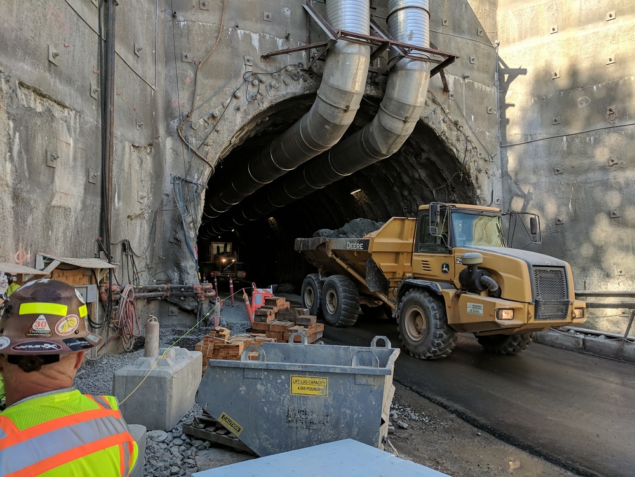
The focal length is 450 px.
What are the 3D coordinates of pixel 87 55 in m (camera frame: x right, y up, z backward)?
(-3.23, 2.56, -6.26)

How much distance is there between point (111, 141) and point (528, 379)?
6.94 meters

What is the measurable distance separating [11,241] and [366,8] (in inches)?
323

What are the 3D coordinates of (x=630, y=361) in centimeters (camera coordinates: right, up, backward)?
(516, -203, -736)

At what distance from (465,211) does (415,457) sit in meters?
4.69

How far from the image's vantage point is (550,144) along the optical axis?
468 inches

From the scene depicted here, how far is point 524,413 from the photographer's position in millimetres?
4926

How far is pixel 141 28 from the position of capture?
8.41m

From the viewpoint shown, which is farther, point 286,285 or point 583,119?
point 286,285

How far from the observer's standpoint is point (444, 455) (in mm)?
3918

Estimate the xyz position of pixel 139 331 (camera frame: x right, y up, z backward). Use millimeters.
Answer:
(-2992, -1563, -7496)

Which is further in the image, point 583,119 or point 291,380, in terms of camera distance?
point 583,119

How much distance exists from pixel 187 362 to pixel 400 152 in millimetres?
10272

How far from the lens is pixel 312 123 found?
9758 mm

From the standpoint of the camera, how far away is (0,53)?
4.54 meters

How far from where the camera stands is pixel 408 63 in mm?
10086

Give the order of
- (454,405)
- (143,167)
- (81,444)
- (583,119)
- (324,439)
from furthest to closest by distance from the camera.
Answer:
(583,119) → (143,167) → (454,405) → (324,439) → (81,444)

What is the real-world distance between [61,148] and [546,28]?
12.4m

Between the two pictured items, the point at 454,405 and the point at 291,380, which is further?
the point at 454,405

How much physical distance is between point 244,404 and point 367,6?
29.7ft

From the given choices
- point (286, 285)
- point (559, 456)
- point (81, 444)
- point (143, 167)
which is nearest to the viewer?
point (81, 444)

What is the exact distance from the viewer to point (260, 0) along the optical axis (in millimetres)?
10359

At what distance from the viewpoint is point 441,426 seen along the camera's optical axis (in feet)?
15.0
